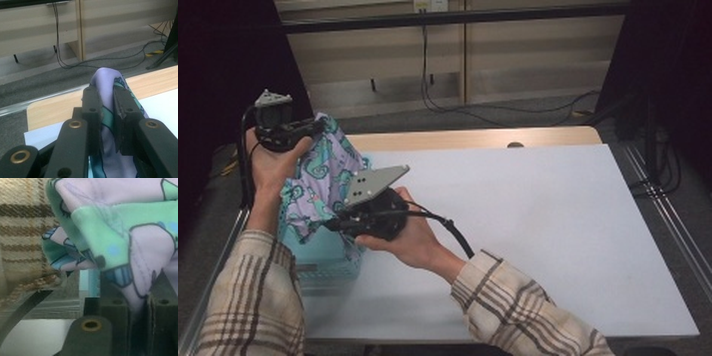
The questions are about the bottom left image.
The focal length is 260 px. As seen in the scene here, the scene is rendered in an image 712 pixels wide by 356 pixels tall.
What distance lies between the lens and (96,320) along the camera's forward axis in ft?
0.246

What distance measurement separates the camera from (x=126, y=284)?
8.9cm

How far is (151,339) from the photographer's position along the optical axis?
81mm

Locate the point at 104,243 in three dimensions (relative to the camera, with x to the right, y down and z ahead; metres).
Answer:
(0.006, -0.008, 0.091)

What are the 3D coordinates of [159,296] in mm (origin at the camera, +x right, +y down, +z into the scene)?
(23, 10, 83)

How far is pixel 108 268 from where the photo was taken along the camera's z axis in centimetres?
8.9

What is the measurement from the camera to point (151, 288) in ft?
0.295

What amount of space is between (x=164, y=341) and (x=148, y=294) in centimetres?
1.6

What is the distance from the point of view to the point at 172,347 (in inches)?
3.10

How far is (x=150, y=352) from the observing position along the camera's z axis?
8.1 cm

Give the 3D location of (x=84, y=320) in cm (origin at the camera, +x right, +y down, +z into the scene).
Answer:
(-0.1, 1.6, 7.6)

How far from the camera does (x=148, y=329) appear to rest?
83 millimetres

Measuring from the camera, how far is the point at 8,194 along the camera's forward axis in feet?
0.529

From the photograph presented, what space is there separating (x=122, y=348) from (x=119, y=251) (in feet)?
0.108
